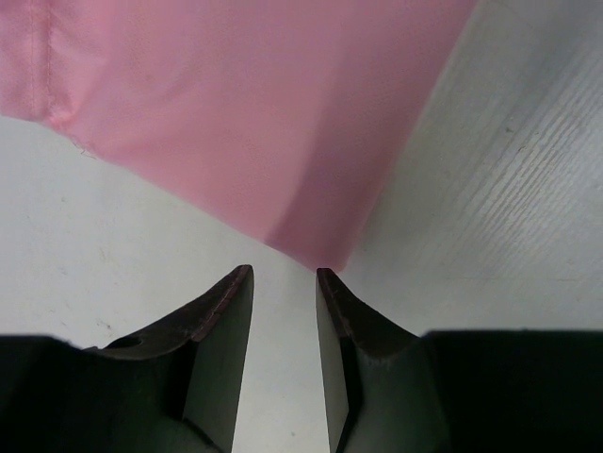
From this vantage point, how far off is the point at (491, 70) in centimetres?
The camera is 12.7 centimeters from the point at (491, 70).

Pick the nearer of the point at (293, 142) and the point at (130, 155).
the point at (293, 142)

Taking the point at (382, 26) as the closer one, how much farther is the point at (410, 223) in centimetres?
It's 3.1 centimeters farther away.

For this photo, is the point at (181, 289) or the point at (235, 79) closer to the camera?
the point at (235, 79)

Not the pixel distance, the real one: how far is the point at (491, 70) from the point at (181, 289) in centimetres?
They're about 18.7 centimeters apart.

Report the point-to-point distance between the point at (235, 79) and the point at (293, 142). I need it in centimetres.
approx 3.5 centimeters

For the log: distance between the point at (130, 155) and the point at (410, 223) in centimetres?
Looks like 14.0 centimeters.

